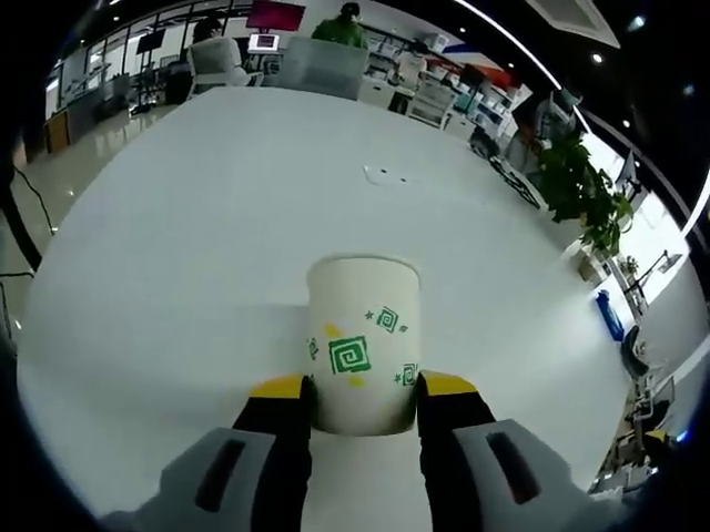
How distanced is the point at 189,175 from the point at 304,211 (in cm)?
16.9

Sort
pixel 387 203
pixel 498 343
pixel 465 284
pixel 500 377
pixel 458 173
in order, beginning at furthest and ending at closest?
1. pixel 458 173
2. pixel 387 203
3. pixel 465 284
4. pixel 498 343
5. pixel 500 377

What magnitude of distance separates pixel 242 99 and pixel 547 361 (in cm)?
86.3

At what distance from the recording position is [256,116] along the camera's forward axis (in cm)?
39.1

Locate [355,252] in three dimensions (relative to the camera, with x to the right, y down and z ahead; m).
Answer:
(-0.005, -0.013, 0.224)

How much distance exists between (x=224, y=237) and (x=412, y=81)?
4011mm

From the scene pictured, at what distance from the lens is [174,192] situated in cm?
20.0

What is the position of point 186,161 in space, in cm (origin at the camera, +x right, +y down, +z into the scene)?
(-24.6, -14.8, 24.0)

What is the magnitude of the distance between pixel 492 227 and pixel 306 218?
0.322m

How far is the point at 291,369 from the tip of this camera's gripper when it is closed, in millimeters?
50

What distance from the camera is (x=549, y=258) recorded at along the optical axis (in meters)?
0.410

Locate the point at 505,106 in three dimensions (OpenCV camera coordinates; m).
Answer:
(3.391, -3.718, 3.771)

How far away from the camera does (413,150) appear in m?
0.495

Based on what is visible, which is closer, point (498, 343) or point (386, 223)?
point (498, 343)

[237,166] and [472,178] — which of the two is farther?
[472,178]

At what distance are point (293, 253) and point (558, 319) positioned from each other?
1.328 feet

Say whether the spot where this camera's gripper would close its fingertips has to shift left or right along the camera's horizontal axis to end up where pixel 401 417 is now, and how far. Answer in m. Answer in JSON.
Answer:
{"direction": "right", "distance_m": 0.020}

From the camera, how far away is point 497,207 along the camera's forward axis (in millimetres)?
455

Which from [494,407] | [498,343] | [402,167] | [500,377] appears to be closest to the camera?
[494,407]

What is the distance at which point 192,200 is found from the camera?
0.661 feet

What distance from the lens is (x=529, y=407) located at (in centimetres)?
16.5

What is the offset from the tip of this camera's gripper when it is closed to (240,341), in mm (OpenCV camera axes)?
(-80, 2, 15)

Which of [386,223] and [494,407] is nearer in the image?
[494,407]

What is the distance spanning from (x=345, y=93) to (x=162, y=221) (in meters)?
1.218

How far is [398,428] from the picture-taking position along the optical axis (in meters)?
0.083

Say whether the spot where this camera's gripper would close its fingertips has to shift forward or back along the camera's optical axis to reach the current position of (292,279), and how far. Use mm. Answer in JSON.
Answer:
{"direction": "forward", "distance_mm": 60}

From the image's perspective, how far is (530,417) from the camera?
0.157 meters
